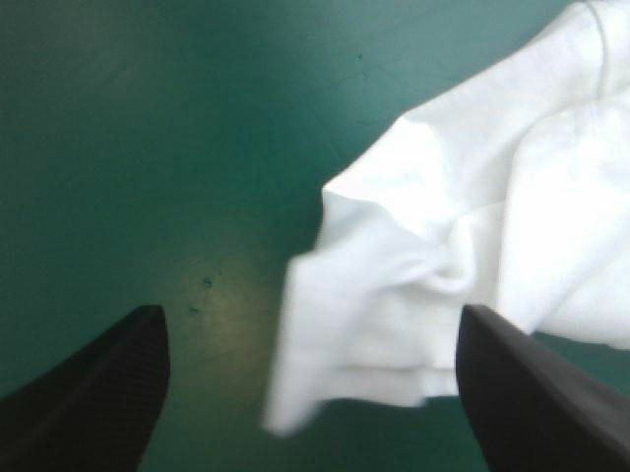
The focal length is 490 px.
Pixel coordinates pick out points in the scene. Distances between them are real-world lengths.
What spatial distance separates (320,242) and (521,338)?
0.10 m

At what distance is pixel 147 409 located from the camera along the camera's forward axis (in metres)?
0.11

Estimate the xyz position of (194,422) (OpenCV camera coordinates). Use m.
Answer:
(-0.050, 0.090, 0.210)

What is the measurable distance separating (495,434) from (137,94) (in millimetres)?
177

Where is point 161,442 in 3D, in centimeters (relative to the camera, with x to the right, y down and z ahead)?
(-6.5, 10.1, 21.4)

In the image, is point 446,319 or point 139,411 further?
point 446,319

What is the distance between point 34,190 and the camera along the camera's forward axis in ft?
0.69

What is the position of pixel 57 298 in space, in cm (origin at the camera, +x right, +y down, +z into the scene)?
(-11.1, 3.8, 21.5)

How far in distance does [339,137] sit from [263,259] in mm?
58

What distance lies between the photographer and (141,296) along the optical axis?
20.8cm

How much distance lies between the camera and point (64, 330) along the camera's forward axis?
21.7cm

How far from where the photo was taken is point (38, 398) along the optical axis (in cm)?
7.7

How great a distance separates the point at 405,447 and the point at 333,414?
0.03 meters

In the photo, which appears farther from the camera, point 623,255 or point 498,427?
point 623,255

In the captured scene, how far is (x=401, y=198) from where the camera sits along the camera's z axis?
182 mm

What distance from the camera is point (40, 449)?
6.7 cm

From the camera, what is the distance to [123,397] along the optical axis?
95 mm

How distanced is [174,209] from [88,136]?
0.05 metres

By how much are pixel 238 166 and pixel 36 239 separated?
0.317 feet

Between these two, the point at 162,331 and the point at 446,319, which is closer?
the point at 162,331

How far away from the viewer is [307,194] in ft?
0.63
